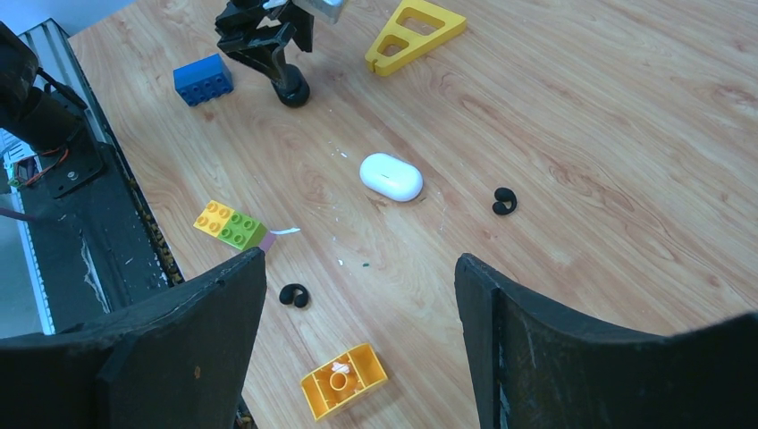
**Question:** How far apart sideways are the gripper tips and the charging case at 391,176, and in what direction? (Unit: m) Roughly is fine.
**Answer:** right: 0.02 meters

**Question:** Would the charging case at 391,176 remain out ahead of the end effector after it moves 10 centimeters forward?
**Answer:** yes

